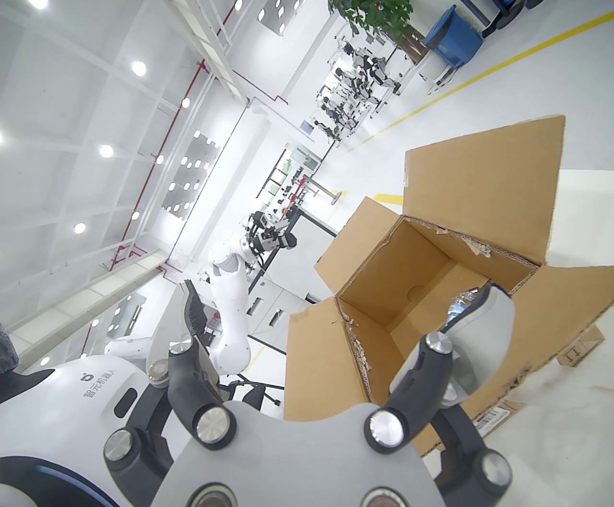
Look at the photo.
From the camera's viewpoint, the farther of the spot at pixel (108, 167) and the spot at pixel (316, 82) is the spot at pixel (316, 82).
The additional distance from the camera to the spot at pixel (445, 208), beyond the spot at pixel (187, 398), is 0.26 m.
Weighing the spot at pixel (439, 297) against the spot at pixel (260, 81) for camera distance, the nearer is the spot at pixel (439, 297).
The estimated distance from the spot at pixel (108, 167) to the spot at pixel (439, 297) is 5.16 m.
